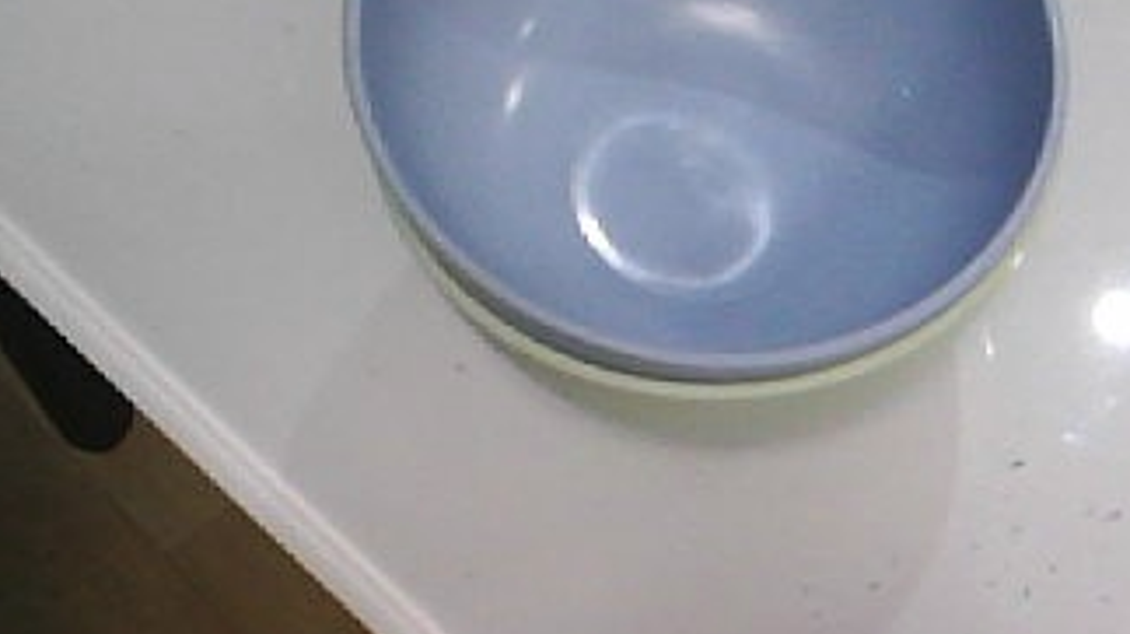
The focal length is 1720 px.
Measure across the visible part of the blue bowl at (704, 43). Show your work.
True span ≈ 13.3 cm
Edge pixels: (348, 68), (1058, 68)
Span in pixels = 1058 - 348 = 710 px
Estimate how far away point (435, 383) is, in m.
0.374
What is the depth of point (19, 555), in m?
1.253
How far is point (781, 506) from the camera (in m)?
0.363
